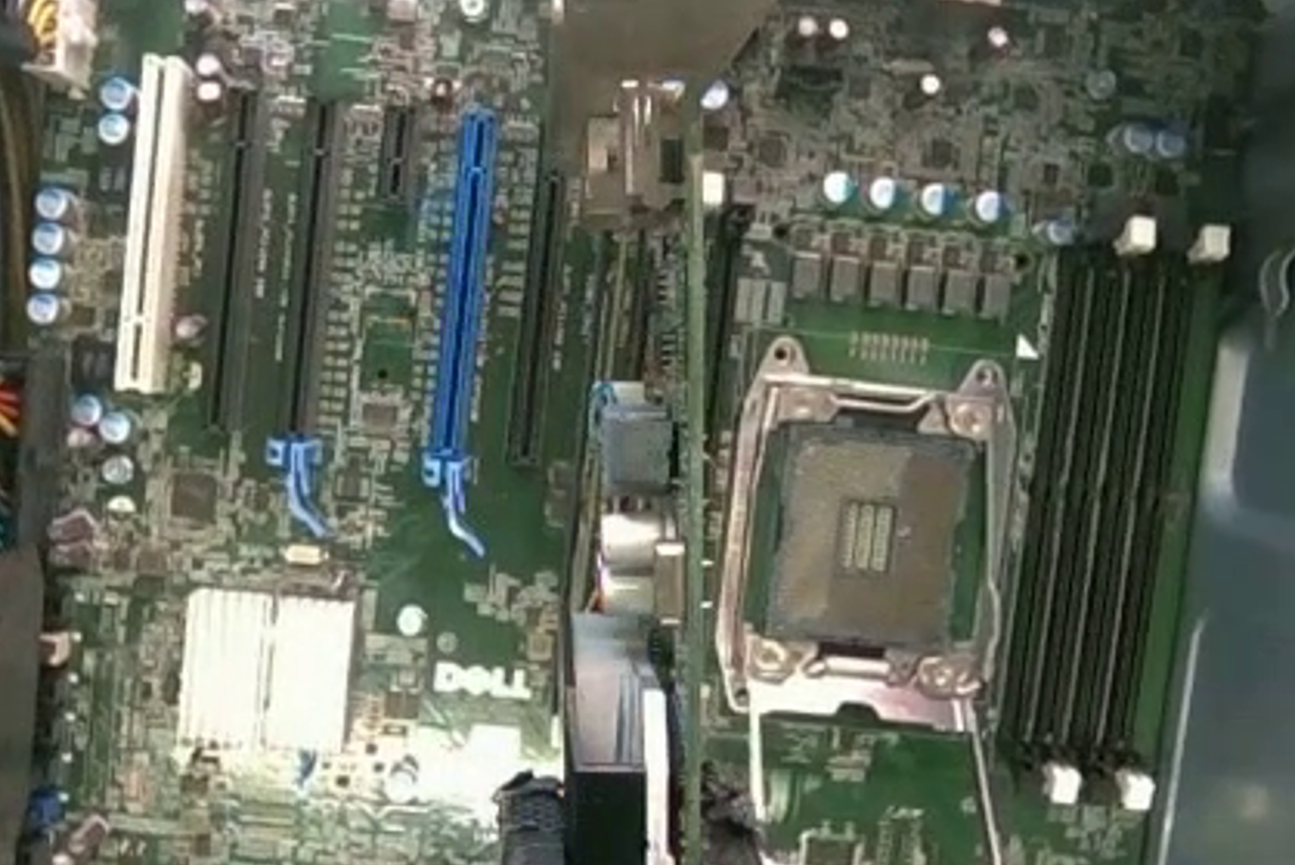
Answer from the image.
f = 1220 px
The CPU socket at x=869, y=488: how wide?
I'd estimate 7.6 cm.
